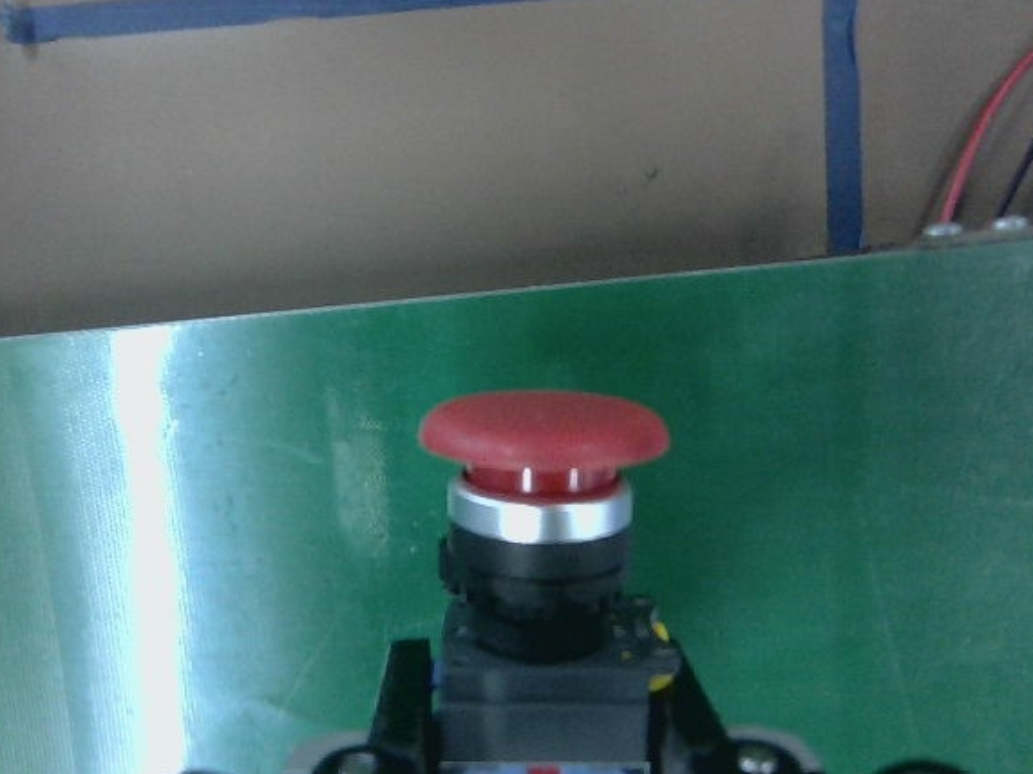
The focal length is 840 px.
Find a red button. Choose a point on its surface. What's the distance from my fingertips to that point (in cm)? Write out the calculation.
Where the fingertips would meet: pixel (532, 691), depth ≈ 16.0 cm
Red button: pixel (541, 442), depth ≈ 13.6 cm
Forward = object depth - fingertip depth = 13.6 - 16.0 = -2.4 cm
Right of the fingertips ≈ 0.0 cm
Down from the fingertips ≈ -4.9 cm
Total distance = √(forward² + right² + down²) = √((-2.4)² + 0.0² + (-4.9)²) = 5.5 cm
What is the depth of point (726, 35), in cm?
24.3
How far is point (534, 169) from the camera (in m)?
0.25
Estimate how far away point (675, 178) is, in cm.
24.8
